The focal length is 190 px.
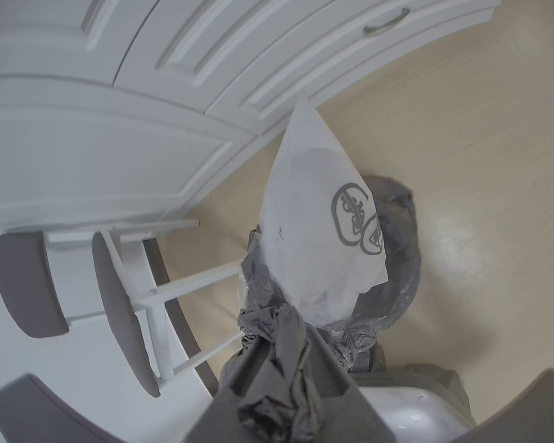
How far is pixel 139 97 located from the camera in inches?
9.31

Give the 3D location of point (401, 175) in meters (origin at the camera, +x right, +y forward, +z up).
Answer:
(0.292, 0.384, 0.110)

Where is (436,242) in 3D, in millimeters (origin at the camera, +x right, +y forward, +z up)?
(368, 351, -47)

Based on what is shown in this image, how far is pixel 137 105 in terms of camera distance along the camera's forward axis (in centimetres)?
24.8

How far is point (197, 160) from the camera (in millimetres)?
490

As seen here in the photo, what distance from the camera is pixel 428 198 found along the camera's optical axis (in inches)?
14.00

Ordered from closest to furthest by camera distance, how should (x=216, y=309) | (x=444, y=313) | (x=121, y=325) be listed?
(x=121, y=325) → (x=444, y=313) → (x=216, y=309)

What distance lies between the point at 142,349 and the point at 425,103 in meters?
0.83

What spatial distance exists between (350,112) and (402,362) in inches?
28.22

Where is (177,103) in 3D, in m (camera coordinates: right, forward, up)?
(-0.183, 0.288, 0.215)

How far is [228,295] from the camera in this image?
0.75 metres

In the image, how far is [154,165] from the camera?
0.42 m

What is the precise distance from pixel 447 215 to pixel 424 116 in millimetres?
239

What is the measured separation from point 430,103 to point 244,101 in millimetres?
430

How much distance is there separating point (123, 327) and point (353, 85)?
76.2 centimetres

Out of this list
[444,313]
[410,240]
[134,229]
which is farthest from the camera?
[134,229]

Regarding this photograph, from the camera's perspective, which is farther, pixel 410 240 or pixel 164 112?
pixel 164 112

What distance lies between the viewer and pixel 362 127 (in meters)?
0.42

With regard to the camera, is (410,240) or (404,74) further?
(404,74)

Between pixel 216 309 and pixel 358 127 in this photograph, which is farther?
pixel 216 309

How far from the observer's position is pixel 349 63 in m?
0.33

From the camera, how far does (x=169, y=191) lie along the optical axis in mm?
570

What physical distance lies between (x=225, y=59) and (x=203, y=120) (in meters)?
0.14
